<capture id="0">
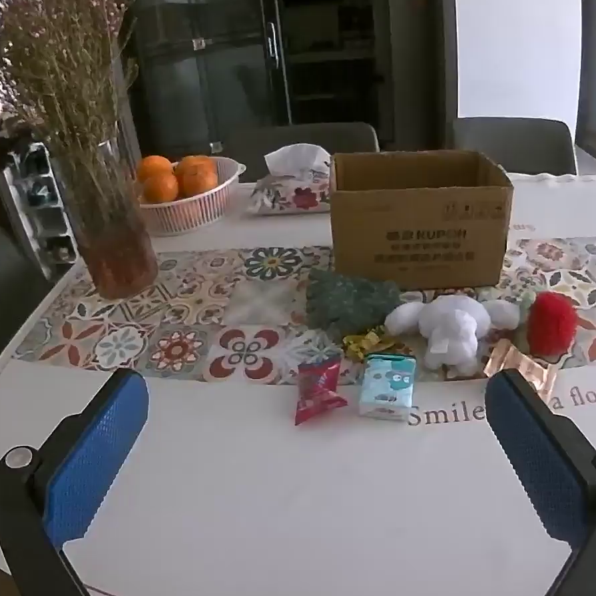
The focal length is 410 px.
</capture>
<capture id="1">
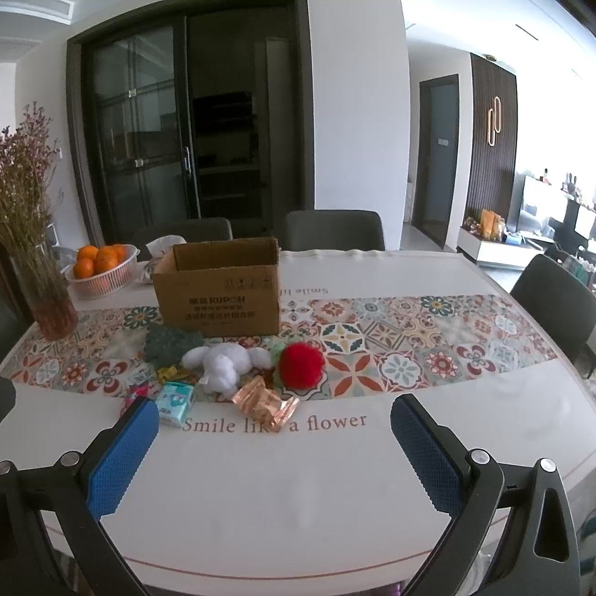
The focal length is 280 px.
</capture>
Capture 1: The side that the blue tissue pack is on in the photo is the left.
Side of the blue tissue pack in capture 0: right.
